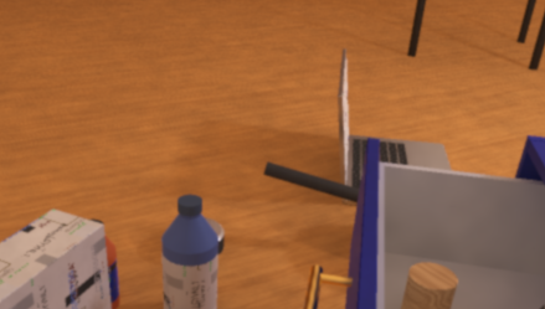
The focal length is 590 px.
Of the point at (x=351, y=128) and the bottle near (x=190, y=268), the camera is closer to the bottle near (x=190, y=268).
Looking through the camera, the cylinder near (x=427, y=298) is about 511 millimeters away.
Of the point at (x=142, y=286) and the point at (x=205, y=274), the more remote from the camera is the point at (x=142, y=286).
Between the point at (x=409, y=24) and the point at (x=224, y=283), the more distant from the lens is the point at (x=409, y=24).
